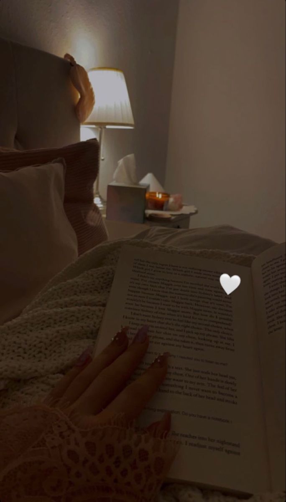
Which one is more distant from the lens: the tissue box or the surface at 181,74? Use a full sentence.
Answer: Between the surface at 181,74 and the tissue box, the one that lies farther from the camera is the surface at 181,74.
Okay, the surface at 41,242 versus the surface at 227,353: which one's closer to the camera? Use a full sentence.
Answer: Of the surface at 41,242 and the surface at 227,353, the one in front from the camera's view is the surface at 227,353.
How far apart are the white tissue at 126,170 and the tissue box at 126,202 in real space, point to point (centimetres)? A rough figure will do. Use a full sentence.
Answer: Taking depth into account, the white tissue at 126,170 and the tissue box at 126,202 are 23 cm apart.
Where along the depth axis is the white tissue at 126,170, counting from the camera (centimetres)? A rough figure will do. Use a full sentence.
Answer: The depth at the white tissue at 126,170 is 187 cm.
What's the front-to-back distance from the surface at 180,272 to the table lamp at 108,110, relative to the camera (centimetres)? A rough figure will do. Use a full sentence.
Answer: Taking the surface at 180,272 as the reference, the table lamp at 108,110 is farther away by 85 cm.
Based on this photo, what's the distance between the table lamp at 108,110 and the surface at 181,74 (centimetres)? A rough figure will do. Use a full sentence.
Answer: The actual distance between the table lamp at 108,110 and the surface at 181,74 is close to 90 cm.
